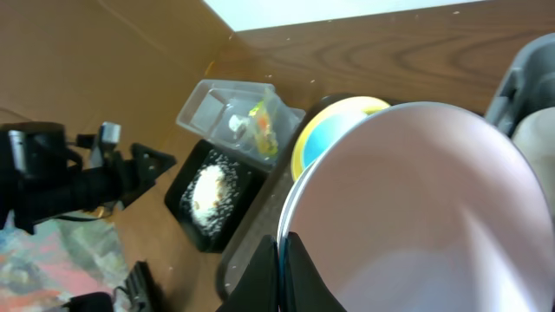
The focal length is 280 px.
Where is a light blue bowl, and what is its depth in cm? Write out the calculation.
Position in the image: (340, 122)
Endpoints: (301, 154), (353, 112)
Size in pixels = √((353 - 301)² + (154 - 112)²) = 67 px
Actual size ≈ 10.9 cm
Distance from the camera = focal length × actual size / size in pixels = 280 × 10.9 / 67 = 45.6 cm
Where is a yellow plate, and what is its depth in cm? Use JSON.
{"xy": [367, 104], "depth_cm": 44.1}
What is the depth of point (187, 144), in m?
0.853
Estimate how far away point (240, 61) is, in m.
0.880
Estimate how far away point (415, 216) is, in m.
0.137
